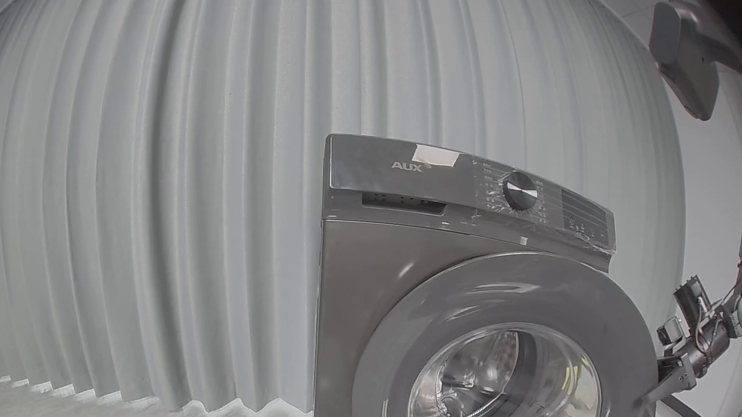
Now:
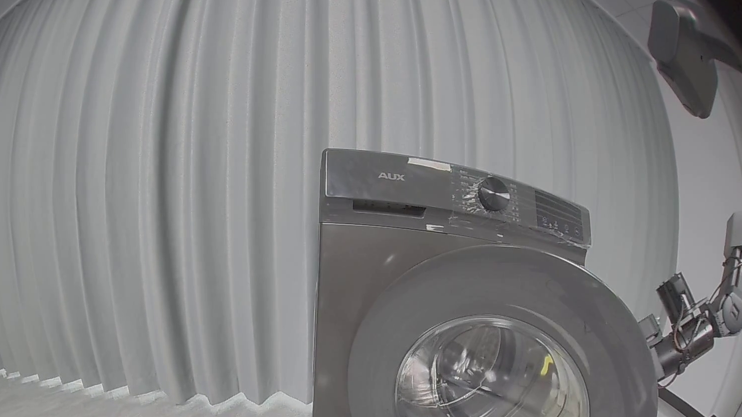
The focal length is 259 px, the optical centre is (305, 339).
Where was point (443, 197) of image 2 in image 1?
[465, 192]
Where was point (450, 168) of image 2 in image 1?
[468, 160]
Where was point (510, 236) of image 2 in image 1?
[536, 239]
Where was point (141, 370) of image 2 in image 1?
[134, 375]
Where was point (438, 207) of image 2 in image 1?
[459, 203]
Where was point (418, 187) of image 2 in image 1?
[437, 179]
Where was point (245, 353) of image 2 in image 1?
[241, 360]
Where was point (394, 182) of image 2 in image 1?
[409, 173]
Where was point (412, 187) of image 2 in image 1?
[430, 180]
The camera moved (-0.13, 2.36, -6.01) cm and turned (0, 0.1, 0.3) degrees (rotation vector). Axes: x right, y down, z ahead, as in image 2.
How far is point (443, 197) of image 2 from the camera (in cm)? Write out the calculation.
Match in image 1: (465, 192)
Lens distortion: too large to triangulate
Estimated depth ~ 35.8 cm
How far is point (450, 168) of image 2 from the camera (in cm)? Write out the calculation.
Match in image 1: (468, 160)
Lens distortion: too large to triangulate
Estimated depth ~ 34.8 cm
